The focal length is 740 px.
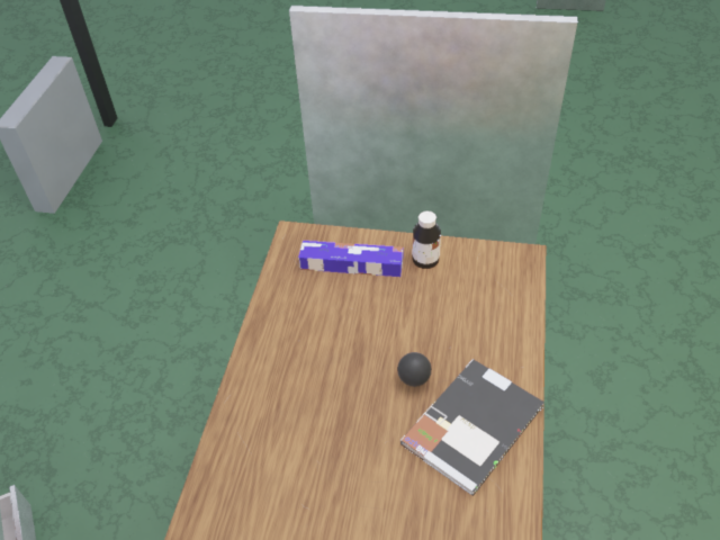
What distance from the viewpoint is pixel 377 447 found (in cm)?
116.5

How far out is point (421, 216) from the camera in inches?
53.45

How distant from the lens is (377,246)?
4.642ft

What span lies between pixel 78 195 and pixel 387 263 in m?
1.72

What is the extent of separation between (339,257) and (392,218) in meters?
0.48

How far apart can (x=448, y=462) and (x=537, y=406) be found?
0.580 feet

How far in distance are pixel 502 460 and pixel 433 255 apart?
1.364 feet

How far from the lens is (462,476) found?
1.11 meters

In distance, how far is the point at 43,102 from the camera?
2.49m

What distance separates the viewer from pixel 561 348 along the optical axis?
2.14 m

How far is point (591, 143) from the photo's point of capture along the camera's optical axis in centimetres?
277.3

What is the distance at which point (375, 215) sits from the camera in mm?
1851

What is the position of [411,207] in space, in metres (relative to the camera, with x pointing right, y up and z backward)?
(0.125, 0.152, -1.811)

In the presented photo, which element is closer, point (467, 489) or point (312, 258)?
point (467, 489)

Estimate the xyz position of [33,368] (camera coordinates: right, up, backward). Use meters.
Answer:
(-0.967, -0.291, -2.165)

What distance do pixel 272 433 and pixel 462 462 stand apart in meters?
0.30

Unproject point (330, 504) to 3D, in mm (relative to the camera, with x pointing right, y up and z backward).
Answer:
(-44, -349, -1103)

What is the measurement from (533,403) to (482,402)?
8.2cm

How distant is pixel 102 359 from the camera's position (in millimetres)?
2178
